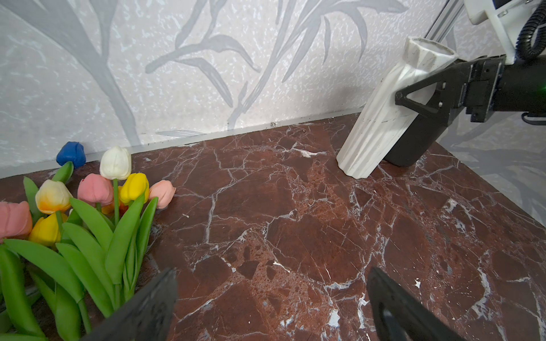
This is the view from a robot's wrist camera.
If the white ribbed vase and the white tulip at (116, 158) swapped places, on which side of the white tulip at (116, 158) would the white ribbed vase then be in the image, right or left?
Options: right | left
left
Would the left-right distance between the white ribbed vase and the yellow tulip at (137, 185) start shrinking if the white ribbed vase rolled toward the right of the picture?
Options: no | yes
no
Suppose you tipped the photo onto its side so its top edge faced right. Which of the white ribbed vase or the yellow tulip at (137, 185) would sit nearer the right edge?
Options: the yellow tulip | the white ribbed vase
the white ribbed vase
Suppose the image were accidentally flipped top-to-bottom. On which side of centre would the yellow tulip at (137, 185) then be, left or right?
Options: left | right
left
